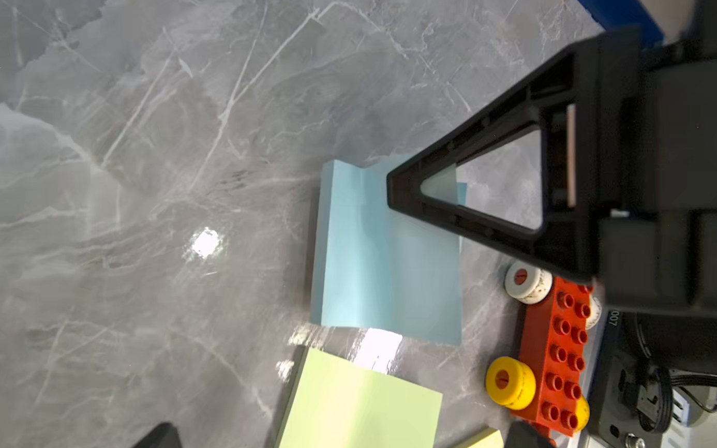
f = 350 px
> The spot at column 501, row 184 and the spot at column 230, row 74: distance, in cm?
around 20 centimetres
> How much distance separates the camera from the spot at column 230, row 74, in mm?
around 198 millimetres
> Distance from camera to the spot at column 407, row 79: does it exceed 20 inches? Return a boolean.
false
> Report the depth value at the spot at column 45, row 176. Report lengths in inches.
around 6 inches
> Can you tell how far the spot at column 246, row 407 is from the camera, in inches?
around 7 inches
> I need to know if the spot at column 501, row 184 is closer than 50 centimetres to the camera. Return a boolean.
true
